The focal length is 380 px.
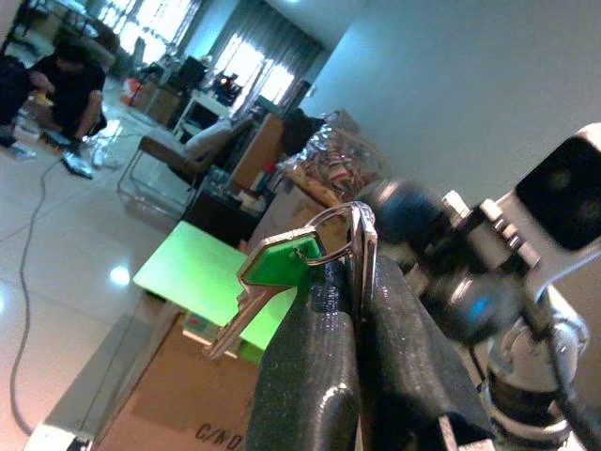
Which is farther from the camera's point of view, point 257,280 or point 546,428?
point 546,428

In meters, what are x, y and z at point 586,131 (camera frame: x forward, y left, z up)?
(0.179, -0.132, 0.044)

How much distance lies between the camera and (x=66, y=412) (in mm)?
934

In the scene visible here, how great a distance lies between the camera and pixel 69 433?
891 millimetres

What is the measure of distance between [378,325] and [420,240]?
0.13 m

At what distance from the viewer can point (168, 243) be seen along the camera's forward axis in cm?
90.8

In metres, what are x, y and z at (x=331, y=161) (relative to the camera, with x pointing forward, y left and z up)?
(1.215, -0.082, 0.203)

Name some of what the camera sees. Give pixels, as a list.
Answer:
- person [57, 85]
- key ring [340, 231]

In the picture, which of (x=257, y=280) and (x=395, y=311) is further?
(x=257, y=280)

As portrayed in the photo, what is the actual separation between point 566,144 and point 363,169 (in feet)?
3.38

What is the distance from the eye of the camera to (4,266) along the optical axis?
1.18m

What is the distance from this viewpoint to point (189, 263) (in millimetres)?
893

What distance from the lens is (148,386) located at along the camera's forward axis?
2.708 ft

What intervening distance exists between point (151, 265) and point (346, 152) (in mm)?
697

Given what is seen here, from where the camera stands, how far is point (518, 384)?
29.5cm

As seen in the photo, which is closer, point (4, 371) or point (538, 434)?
point (538, 434)

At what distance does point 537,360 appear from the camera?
0.28m

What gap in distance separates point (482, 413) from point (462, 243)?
0.447ft
